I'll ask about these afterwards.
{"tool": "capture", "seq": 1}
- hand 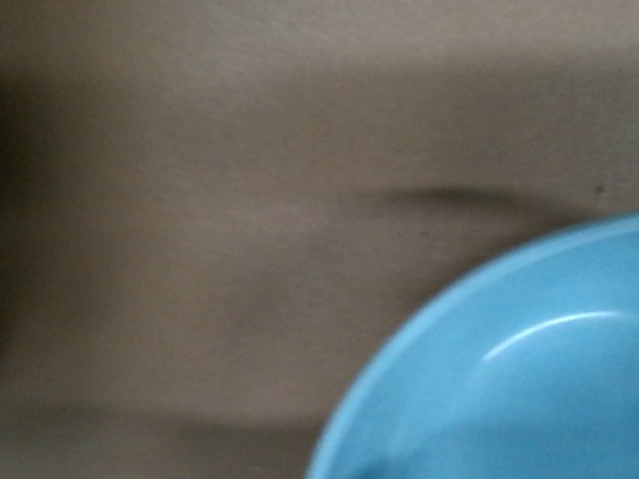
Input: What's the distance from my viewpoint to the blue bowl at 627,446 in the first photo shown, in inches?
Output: 6.3 inches
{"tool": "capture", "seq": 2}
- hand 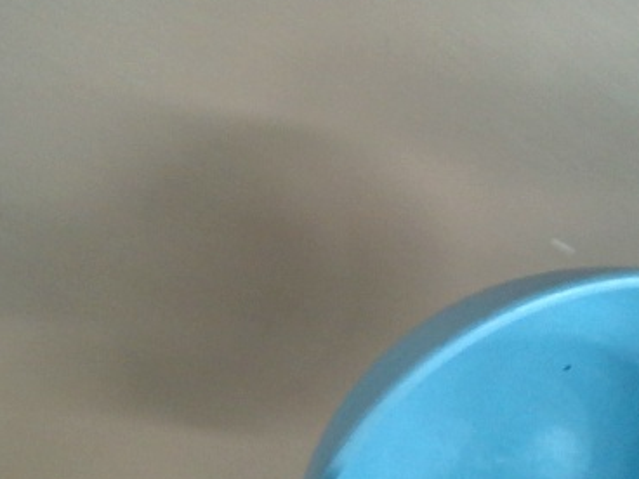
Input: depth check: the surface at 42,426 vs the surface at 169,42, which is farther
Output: The surface at 42,426
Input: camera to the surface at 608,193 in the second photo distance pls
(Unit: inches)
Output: 10.8 inches
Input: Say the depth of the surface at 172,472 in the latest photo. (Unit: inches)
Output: 12.0 inches
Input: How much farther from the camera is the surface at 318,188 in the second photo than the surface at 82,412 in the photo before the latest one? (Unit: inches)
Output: 3.4 inches
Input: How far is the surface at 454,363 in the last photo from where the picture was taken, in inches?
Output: 6.6 inches
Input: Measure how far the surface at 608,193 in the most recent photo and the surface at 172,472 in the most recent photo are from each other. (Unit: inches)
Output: 8.9 inches
